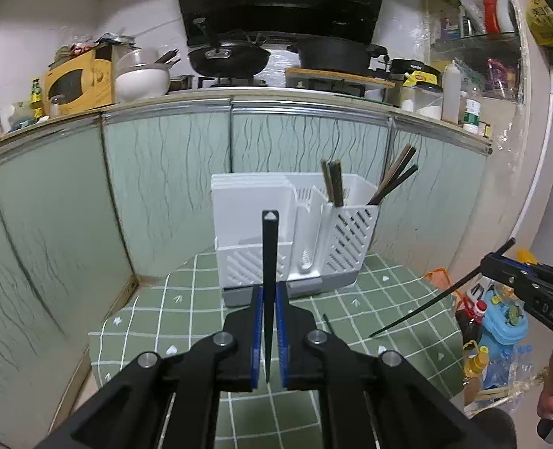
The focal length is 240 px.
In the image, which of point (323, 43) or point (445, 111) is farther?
point (323, 43)

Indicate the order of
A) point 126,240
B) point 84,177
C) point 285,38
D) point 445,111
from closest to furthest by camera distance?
point 84,177 → point 445,111 → point 126,240 → point 285,38

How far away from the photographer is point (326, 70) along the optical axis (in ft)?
2.412

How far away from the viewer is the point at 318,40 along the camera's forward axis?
0.676m

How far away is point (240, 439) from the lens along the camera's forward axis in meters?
0.178

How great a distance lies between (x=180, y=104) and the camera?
0.579 metres

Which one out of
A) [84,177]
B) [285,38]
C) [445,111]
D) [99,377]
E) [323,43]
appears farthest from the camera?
[285,38]

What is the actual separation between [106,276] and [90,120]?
545mm

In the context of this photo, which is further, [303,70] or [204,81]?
[204,81]

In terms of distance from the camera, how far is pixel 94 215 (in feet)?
2.060

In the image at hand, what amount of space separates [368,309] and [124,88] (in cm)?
84.2

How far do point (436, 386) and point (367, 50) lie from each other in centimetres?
98.5

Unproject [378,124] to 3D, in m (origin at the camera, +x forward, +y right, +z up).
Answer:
(0.591, 0.289, 0.283)

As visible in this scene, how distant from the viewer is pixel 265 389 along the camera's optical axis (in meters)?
0.238

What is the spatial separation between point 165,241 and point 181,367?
2.693 ft

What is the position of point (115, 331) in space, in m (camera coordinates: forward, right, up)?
(0.271, -0.238, -0.158)

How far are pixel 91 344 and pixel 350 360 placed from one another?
376mm

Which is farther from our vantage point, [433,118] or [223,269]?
[433,118]

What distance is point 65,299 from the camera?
0.469 metres

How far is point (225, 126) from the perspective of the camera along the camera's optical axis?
2.010 ft

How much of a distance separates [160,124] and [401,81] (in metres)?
0.929

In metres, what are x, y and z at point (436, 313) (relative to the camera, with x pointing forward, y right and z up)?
(0.344, 0.293, -0.157)

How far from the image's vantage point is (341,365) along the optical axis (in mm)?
63
